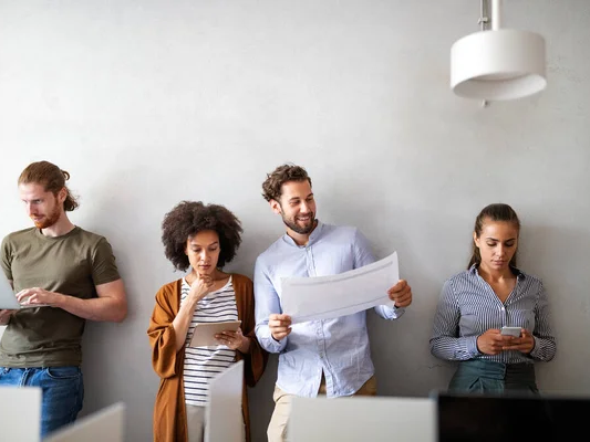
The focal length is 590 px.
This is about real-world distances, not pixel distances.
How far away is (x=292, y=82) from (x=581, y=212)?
164cm

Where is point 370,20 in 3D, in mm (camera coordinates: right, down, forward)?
(403, -1076, 3189)

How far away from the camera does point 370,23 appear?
319cm

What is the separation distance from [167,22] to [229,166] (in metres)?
0.92

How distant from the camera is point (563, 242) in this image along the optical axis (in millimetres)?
3022

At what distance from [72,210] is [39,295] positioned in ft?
2.13

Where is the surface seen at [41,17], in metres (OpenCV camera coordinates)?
(-1.52, -1.23, 3.53)

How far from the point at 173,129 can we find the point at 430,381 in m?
1.95

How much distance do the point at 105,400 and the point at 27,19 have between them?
231cm

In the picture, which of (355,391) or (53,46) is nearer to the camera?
(355,391)

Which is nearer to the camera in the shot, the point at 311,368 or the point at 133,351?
the point at 311,368

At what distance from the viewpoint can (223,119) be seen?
330 cm

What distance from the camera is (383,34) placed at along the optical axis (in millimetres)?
3173

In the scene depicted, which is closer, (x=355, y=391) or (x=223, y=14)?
(x=355, y=391)

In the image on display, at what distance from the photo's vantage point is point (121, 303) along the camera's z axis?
3.17 meters

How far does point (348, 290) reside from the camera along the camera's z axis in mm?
2505

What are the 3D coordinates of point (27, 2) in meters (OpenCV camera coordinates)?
(-1.62, -1.32, 3.56)

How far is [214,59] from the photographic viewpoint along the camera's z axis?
3.33 metres

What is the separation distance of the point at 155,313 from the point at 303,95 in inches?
55.1

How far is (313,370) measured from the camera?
108 inches

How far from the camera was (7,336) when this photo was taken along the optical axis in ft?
9.98
